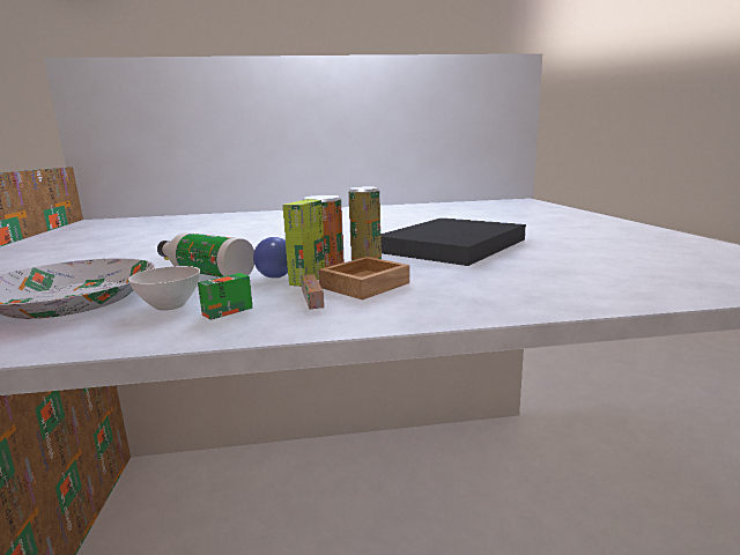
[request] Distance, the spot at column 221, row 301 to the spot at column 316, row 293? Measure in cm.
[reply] 11.8 cm
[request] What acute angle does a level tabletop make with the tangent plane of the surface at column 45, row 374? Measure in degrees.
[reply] 90 degrees
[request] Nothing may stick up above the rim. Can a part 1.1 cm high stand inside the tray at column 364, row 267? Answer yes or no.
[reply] Yes
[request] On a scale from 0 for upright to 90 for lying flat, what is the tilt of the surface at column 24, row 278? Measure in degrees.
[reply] 49 degrees
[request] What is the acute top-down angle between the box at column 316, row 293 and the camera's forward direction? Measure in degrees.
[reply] 14 degrees
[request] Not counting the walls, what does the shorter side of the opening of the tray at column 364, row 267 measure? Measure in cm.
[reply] 7.3 cm
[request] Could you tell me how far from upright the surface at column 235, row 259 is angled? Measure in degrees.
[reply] 0 degrees
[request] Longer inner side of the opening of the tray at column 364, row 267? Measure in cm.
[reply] 8.4 cm
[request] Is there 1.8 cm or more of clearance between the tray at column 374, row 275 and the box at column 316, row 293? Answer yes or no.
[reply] No
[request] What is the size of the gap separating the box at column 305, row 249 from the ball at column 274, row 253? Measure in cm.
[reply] 1.3 cm
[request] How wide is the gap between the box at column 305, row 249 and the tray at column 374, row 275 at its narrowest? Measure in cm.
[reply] 2.2 cm
